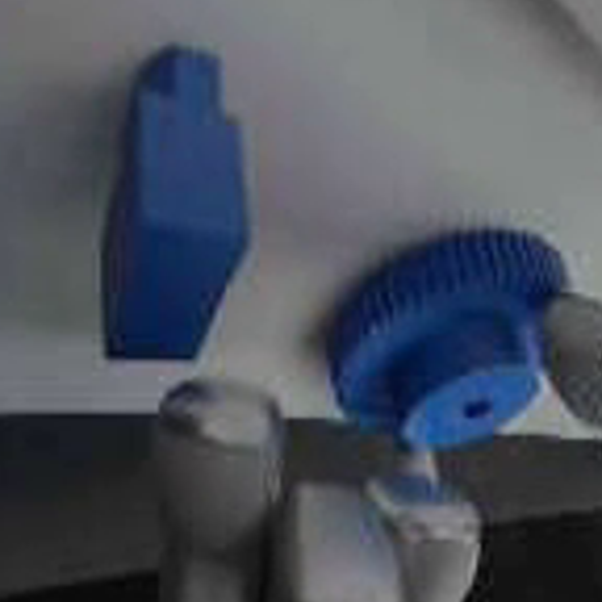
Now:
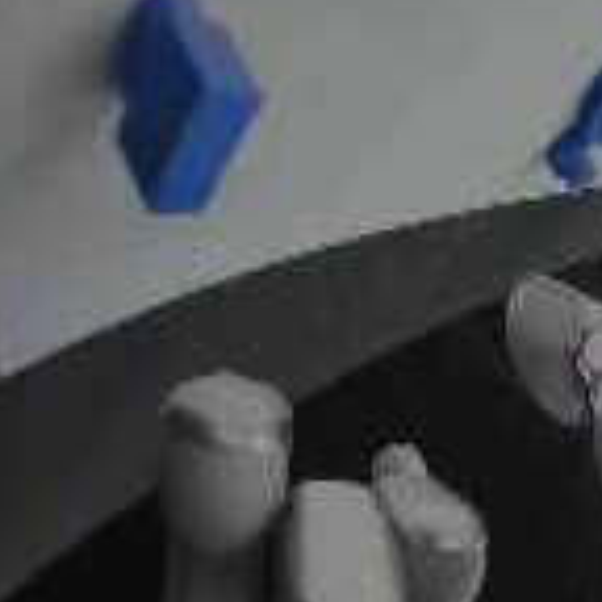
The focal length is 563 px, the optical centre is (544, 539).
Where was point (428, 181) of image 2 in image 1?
hidden
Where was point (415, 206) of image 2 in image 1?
hidden
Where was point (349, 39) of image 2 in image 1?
[412, 208]
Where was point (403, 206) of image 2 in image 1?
hidden
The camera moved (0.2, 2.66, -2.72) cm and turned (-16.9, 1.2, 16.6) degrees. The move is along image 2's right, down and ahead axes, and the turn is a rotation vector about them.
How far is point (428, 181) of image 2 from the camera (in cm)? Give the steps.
Match in image 1: hidden, so can't triangulate
Depth: about 19.5 cm
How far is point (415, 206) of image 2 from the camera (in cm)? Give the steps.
Match in image 1: hidden, so can't triangulate
Depth: about 20.5 cm
